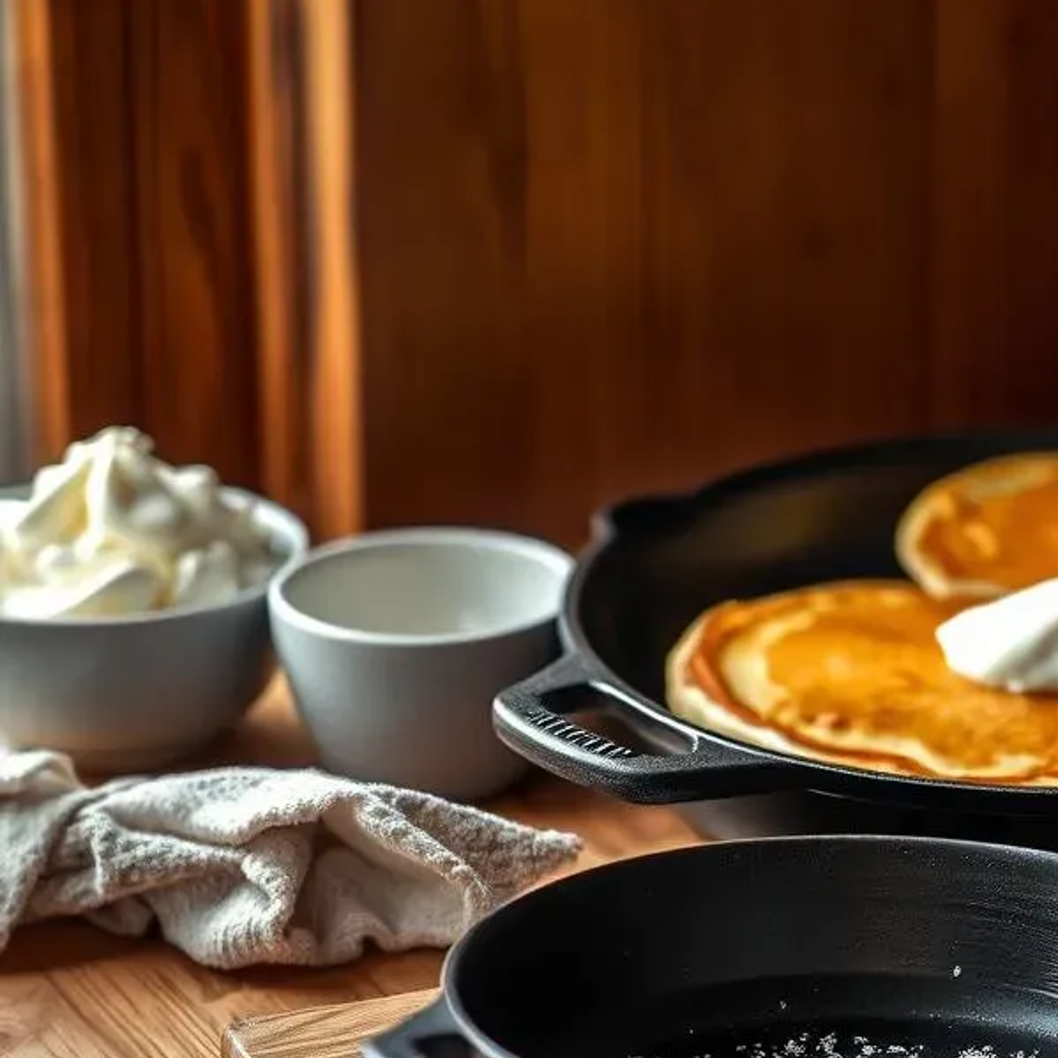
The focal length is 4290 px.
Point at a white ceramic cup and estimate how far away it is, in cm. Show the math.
Pixel: (419, 650)
Edge pixels: (306, 726), (562, 551)
Apparent span = sqrt((562 - 306)^2 + (726 - 551)^2) = 310 px
Physical span: about 8.0 cm
Distance = focal length * physical span / apparent span = 4290 * 8.0 / 310 = 110.7 cm
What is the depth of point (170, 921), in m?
1.033
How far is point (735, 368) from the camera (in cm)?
134.9
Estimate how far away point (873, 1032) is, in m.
0.933
